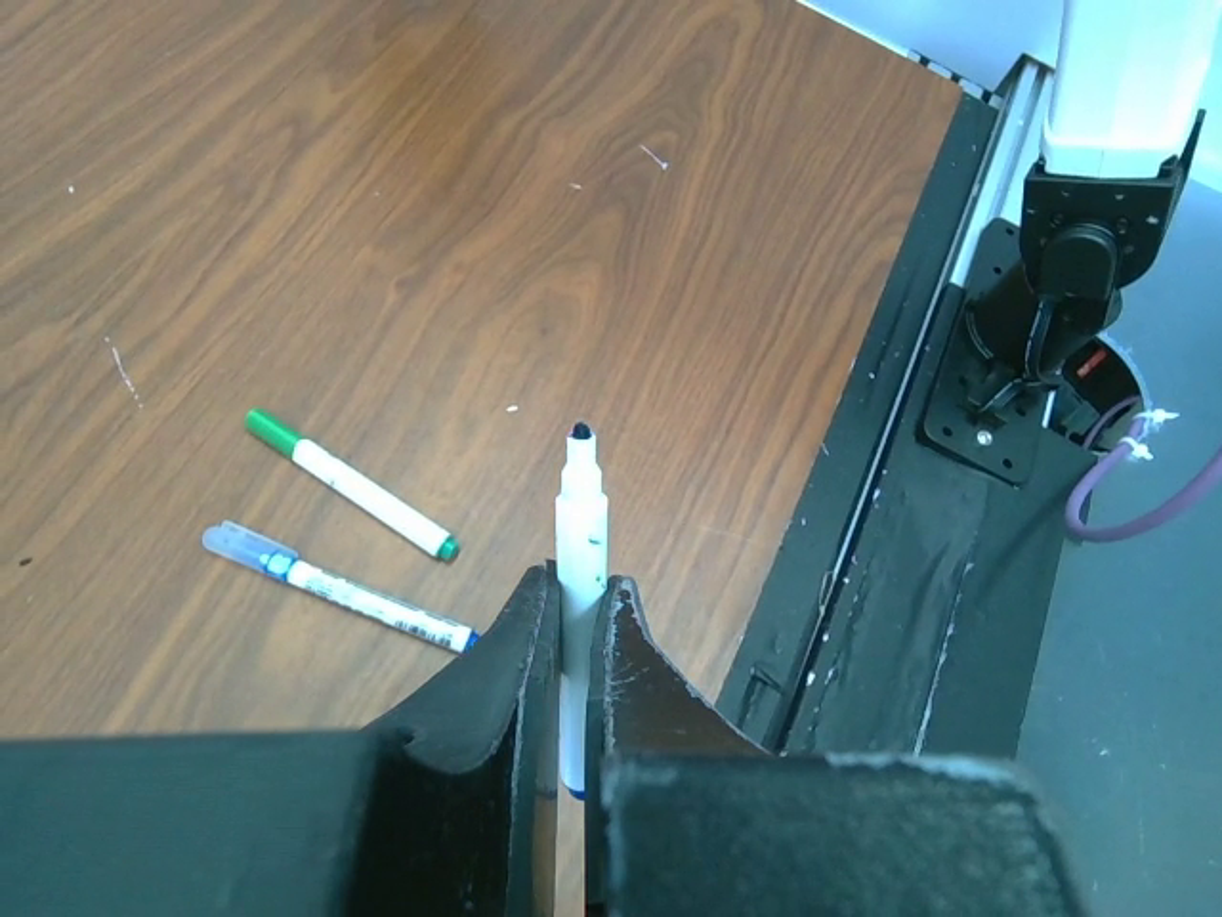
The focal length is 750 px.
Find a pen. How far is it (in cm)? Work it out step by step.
Position in the image: (270, 428)
Opposite edges: (249, 415), (456, 554)
Size in pixels = √((456 - 249)² + (554 - 415)²) = 249 px
Actual size ≈ 12.4 cm
Distance from the camera = focal length · actual size / size in pixels = 750 · 12.4 / 249 = 37.3 cm
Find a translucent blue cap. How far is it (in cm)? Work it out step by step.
Position in the image: (226, 539)
Opposite edges: (207, 530), (287, 566)
Size in pixels = √((287 - 207)² + (566 - 530)²) = 88 px
Actual size ≈ 4.2 cm
Distance from the camera = focal length · actual size / size in pixels = 750 · 4.2 / 88 = 35.8 cm
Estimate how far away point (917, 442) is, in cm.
43.8
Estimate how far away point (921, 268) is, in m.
0.501
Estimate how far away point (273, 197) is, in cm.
42.4
